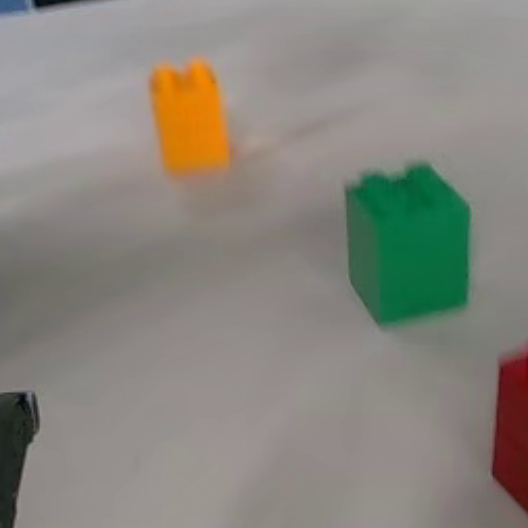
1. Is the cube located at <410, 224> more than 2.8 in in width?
No.
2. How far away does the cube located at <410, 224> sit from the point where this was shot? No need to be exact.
Around 0.25 m.
